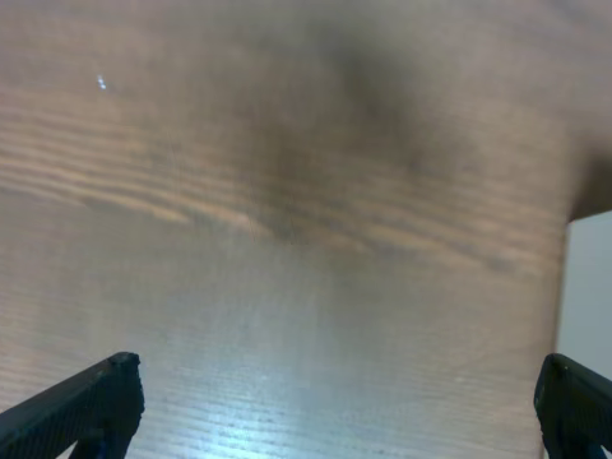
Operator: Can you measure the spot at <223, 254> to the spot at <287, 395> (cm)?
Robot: 10.8 centimetres
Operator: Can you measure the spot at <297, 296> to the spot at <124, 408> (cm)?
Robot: 20.9 centimetres
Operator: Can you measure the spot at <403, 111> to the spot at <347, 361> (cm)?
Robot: 19.4 centimetres
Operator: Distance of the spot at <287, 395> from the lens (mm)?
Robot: 287 millimetres
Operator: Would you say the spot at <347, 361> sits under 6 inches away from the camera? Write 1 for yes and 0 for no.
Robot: 0
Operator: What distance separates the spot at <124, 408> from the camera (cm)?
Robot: 9.2 centimetres
